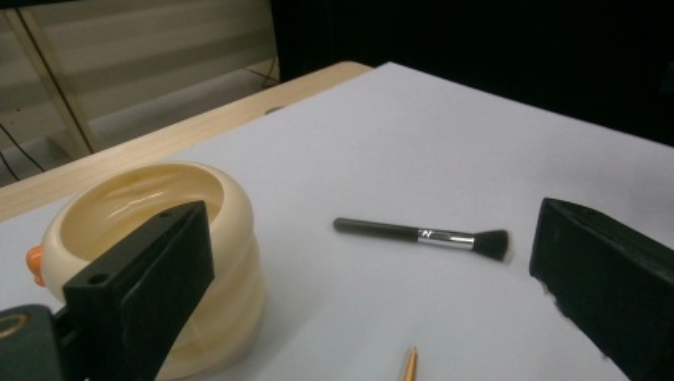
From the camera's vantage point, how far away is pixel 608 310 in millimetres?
69

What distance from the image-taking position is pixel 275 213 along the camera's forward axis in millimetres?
321

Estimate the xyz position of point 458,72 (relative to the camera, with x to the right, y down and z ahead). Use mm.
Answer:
(373, -365, 1057)

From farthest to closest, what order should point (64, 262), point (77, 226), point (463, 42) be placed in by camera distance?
1. point (463, 42)
2. point (77, 226)
3. point (64, 262)

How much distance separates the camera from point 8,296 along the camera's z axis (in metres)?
0.247

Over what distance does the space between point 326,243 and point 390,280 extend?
0.062 metres

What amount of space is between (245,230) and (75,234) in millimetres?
84

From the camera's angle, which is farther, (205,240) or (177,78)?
(177,78)

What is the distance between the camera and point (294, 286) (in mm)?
260

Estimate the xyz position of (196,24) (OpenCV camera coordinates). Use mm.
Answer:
(-599, -706, 1454)

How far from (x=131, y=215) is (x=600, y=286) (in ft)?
0.749

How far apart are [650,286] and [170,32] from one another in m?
1.651

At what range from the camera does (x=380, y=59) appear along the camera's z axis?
1.292 meters

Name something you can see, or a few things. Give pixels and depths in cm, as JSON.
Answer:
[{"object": "thin orange-tipped brush", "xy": [409, 365], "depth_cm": 21.2}, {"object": "cup", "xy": [231, 245], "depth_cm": 17.6}, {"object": "black makeup brush", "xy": [422, 237], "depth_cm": 29.3}]

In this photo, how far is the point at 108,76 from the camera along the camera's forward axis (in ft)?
4.203

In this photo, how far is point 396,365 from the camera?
21.6 cm

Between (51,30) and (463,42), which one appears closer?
(463,42)

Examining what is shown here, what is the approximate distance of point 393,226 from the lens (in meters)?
0.297
